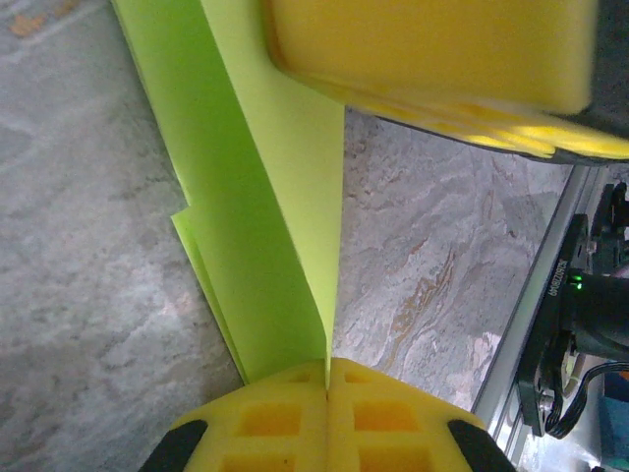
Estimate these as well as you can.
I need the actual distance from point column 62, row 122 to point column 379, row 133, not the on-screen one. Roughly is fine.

83 mm

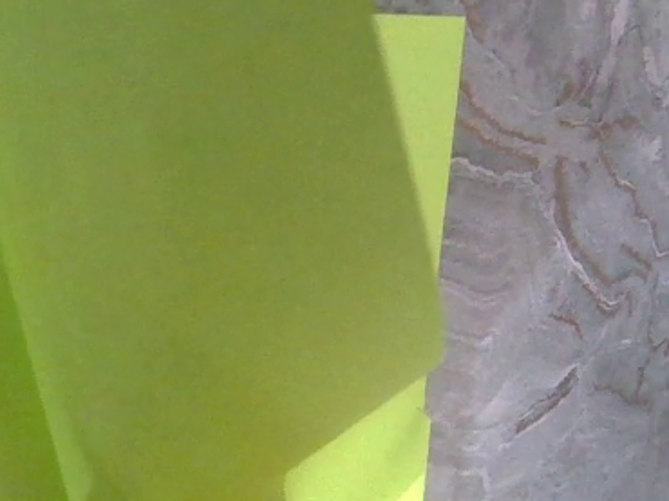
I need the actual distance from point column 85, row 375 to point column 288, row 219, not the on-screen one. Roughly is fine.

26 mm

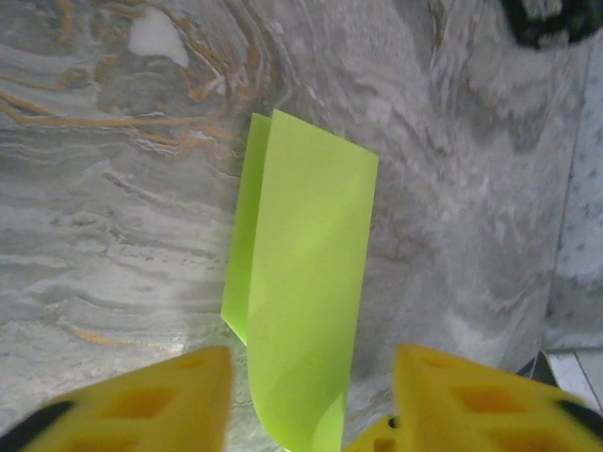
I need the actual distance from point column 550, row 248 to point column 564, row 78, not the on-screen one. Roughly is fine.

226 mm

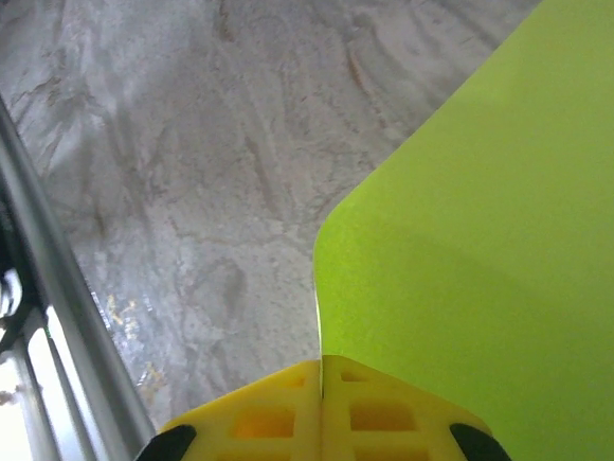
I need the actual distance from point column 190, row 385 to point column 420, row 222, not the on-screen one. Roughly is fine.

128 mm

